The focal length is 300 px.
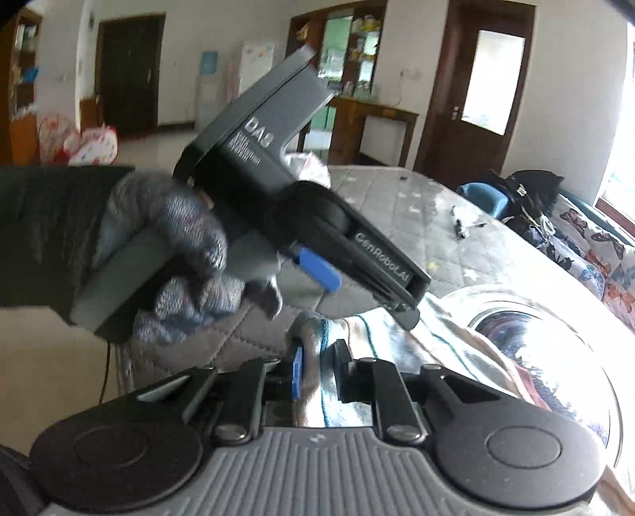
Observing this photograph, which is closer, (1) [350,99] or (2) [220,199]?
(2) [220,199]

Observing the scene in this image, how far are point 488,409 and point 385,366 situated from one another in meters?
0.037

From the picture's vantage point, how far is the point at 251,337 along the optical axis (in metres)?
0.236

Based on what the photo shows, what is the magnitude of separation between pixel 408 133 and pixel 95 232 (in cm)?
291.2

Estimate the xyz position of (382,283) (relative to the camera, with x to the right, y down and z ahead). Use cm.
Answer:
(3.3, 0.5, 14.7)

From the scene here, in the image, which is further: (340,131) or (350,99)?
(340,131)

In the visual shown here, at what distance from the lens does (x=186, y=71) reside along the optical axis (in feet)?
11.192

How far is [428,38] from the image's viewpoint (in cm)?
193.8

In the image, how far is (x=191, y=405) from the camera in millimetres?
65

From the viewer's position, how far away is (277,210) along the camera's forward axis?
138mm

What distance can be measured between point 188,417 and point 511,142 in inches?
95.96

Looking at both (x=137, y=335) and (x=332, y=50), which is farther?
(x=332, y=50)

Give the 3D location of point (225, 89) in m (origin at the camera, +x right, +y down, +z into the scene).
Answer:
(-1.410, -2.867, 3.784)

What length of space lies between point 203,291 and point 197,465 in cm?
10.2

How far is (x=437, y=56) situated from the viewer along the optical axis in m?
1.957

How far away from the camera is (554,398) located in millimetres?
208

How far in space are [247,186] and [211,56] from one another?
486.9cm

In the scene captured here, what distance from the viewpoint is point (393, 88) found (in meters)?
2.501

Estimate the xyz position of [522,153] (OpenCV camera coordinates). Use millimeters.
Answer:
(1509, -887, 1645)

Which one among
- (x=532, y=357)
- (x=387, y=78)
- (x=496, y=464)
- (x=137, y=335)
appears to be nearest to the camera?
(x=496, y=464)

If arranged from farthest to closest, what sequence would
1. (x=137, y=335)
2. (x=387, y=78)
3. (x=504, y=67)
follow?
(x=387, y=78)
(x=504, y=67)
(x=137, y=335)

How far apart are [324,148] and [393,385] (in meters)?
3.854

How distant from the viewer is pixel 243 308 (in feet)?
0.855
